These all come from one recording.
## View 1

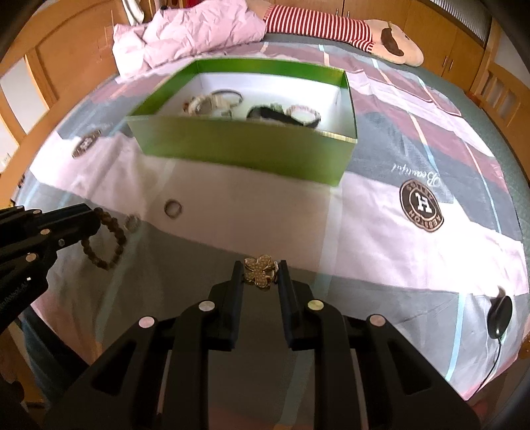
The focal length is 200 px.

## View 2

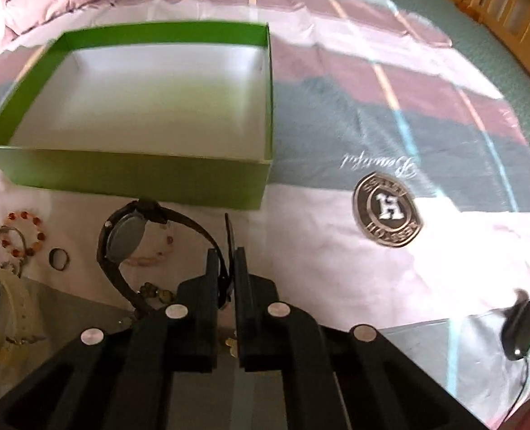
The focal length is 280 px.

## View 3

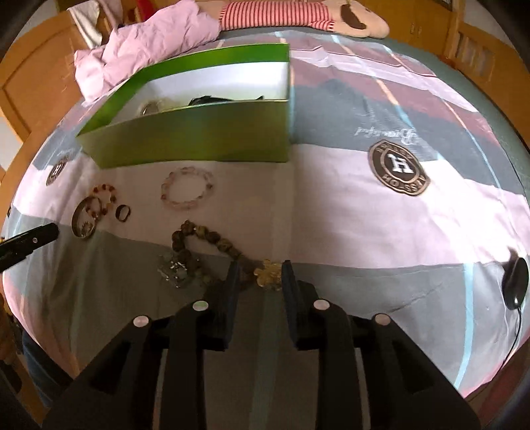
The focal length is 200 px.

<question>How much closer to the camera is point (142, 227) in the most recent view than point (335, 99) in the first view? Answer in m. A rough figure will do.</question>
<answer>0.13 meters.</answer>
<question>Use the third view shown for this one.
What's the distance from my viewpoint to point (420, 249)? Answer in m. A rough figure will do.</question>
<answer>0.14 meters.</answer>
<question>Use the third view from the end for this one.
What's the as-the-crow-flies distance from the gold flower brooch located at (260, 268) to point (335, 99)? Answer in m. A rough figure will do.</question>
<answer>0.33 meters.</answer>
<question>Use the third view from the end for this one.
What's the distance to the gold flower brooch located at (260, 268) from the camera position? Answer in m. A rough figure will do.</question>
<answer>0.11 meters.</answer>
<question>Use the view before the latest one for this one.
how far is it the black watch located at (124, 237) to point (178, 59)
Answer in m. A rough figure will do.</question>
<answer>0.27 meters.</answer>
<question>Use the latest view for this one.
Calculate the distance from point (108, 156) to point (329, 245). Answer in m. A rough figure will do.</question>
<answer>0.28 meters.</answer>
